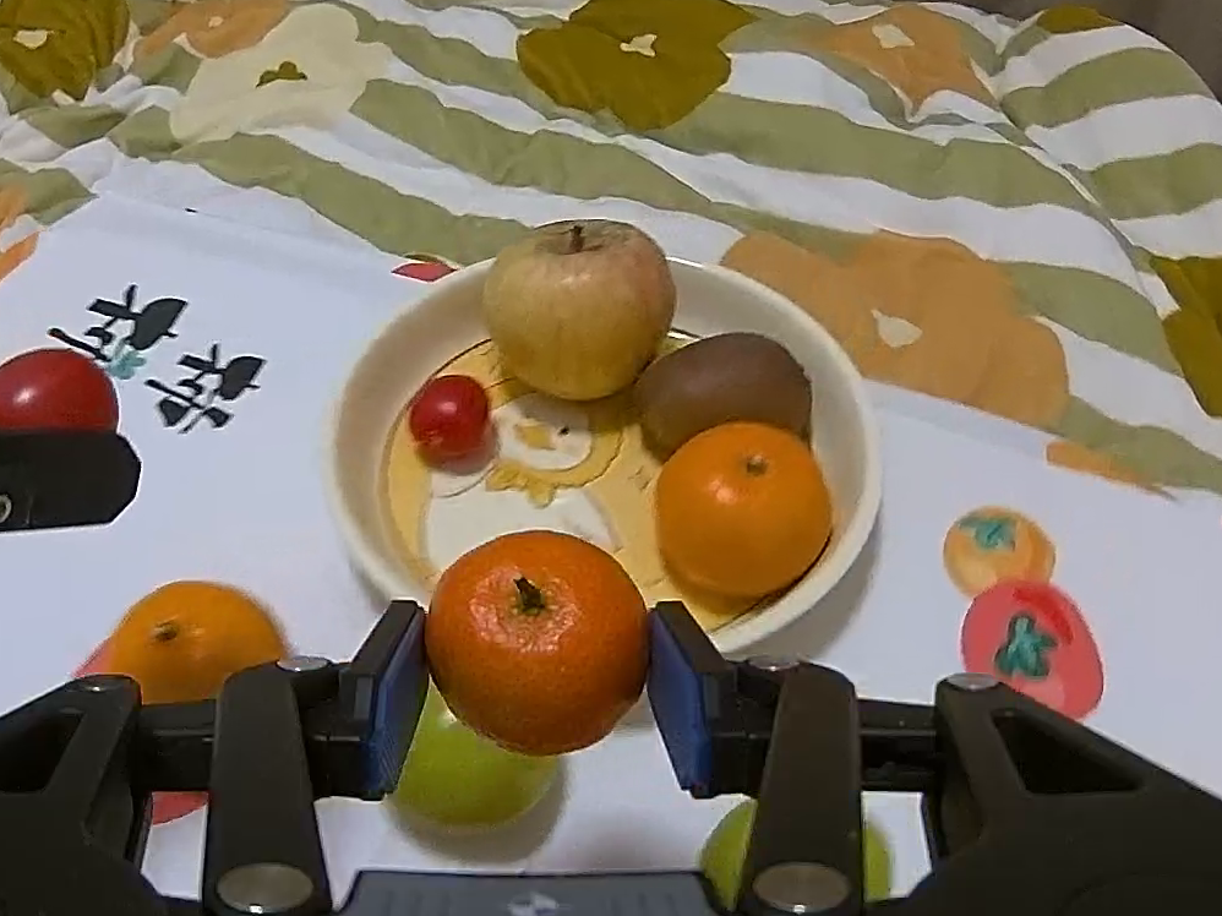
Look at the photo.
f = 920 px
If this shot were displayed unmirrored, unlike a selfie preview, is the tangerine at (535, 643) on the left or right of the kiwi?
Left.

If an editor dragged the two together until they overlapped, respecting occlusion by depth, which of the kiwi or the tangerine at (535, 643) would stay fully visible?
The tangerine.

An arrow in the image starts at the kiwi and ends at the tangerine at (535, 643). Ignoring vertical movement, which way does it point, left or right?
Left.

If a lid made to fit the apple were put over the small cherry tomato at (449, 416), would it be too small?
No.

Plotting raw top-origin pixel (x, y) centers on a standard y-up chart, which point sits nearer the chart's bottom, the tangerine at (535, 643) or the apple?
The apple.

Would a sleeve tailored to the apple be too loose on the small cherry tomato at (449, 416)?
Yes.

